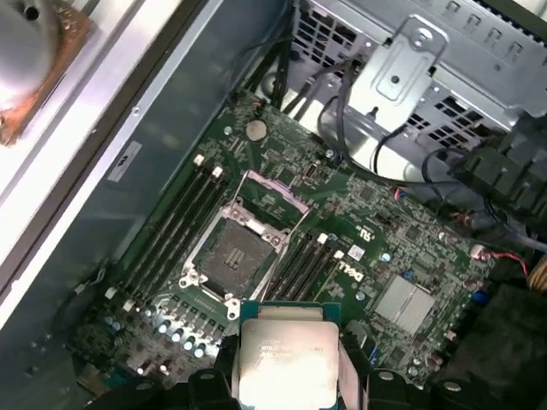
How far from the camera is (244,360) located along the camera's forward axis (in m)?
0.150

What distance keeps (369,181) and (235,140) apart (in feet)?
0.446

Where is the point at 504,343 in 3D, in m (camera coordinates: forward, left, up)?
(0.273, -0.180, -0.108)

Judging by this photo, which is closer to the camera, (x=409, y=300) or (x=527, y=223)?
(x=527, y=223)

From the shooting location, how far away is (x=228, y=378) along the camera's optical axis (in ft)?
0.396

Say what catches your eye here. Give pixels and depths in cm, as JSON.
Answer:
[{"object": "silvery square cpu", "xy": [284, 351], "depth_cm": 15.0}]

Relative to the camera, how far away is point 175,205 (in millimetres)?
334

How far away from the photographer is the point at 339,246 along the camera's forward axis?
0.328 metres

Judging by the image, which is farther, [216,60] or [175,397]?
[216,60]

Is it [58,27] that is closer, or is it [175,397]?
[175,397]

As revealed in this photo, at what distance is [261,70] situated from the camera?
1.179 feet

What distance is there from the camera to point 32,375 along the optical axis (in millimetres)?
242

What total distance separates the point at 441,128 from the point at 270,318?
259 mm

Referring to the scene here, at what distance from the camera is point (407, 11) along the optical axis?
26.6 centimetres

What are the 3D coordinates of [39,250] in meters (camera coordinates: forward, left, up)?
(0.186, 0.126, -0.024)

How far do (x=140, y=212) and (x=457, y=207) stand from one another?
30.0cm

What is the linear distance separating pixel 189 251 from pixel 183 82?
16.9cm

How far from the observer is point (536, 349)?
0.248m
